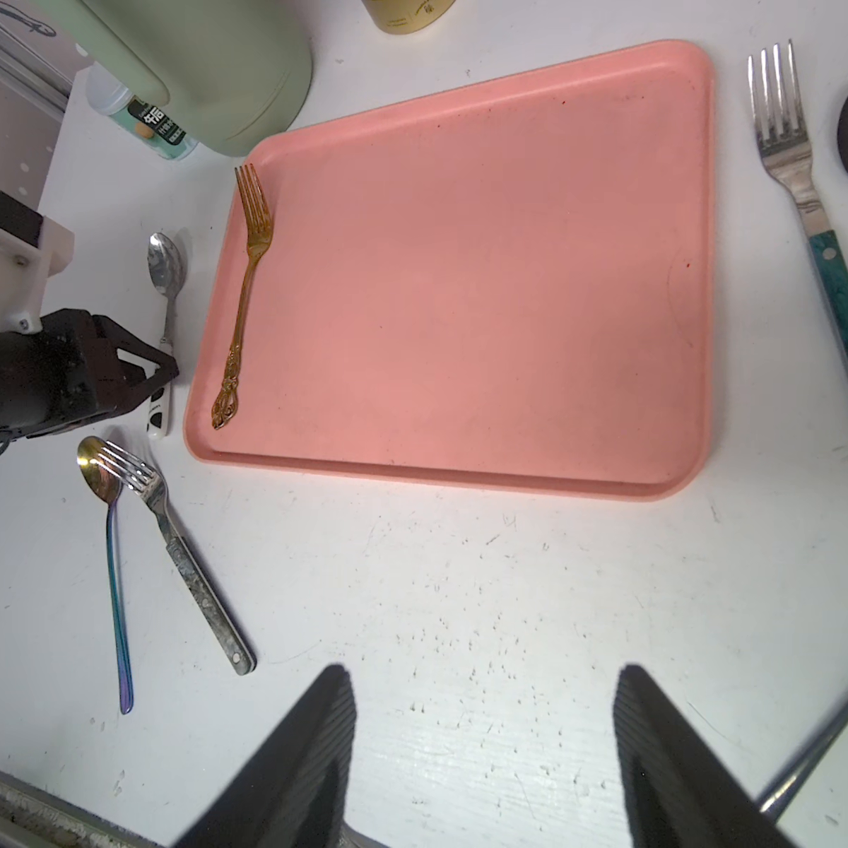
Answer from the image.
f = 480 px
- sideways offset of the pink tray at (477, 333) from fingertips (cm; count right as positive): -0.5
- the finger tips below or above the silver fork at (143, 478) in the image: below
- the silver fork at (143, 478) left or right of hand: left
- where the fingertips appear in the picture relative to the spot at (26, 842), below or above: above
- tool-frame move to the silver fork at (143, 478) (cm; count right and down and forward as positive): -28.2, 12.9, 26.6
